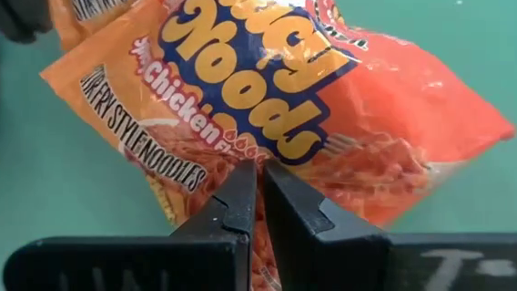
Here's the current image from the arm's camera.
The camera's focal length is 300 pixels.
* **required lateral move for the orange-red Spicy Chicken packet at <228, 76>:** left
